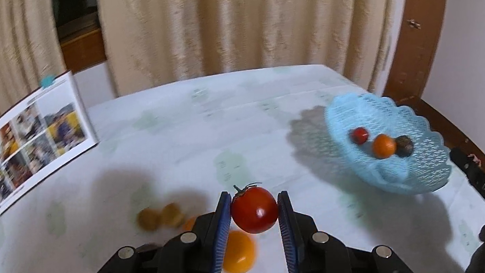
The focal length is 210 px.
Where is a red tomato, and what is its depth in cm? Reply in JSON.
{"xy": [254, 214], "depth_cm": 11.2}
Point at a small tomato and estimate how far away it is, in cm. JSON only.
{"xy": [360, 134], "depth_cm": 29.5}
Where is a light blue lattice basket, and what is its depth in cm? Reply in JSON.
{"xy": [421, 171], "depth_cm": 24.5}
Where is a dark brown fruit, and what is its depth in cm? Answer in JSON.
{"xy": [404, 146], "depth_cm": 27.2}
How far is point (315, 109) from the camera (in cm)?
38.4
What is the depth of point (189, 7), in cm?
53.3
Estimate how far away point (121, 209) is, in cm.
21.3
